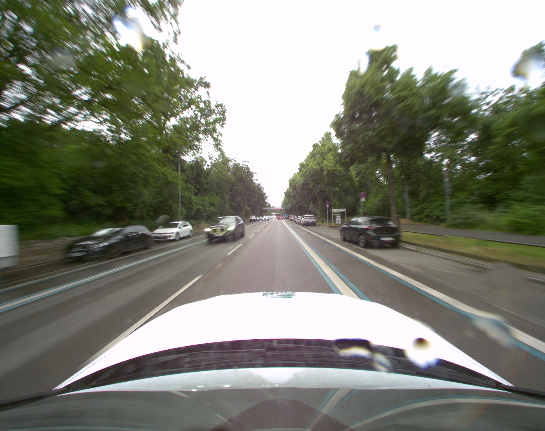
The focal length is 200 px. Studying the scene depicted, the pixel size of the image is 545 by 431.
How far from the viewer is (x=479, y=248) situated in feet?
21.5

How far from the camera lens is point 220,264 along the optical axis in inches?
256

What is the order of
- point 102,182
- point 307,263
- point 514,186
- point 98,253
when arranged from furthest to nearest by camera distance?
point 514,186
point 102,182
point 98,253
point 307,263

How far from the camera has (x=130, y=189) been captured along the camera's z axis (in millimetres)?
15601

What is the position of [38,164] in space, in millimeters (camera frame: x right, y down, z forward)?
(-12199, -2509, 10468)

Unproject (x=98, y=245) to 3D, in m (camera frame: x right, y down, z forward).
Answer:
(-7.63, 1.31, 8.77)

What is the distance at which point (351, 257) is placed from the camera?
717 centimetres

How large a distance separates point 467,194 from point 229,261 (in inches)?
824

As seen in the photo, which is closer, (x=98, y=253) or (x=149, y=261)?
(x=149, y=261)

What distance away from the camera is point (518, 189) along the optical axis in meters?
16.0

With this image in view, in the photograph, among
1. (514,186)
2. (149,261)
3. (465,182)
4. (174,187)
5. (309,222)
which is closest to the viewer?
(149,261)

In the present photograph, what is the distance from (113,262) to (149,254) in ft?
5.38

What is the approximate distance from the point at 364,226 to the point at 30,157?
51.4 ft

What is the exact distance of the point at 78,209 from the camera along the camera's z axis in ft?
54.8

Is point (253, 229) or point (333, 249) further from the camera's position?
point (253, 229)

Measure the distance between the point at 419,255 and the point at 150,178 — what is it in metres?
19.2

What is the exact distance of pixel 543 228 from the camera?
29.8 feet

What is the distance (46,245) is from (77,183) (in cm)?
646

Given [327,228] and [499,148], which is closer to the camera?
[499,148]

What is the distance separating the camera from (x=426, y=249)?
800 cm

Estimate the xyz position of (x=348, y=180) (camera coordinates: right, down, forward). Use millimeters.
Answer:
(9138, -4273, 25999)

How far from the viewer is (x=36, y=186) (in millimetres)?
9413

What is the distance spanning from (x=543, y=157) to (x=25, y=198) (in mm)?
30572
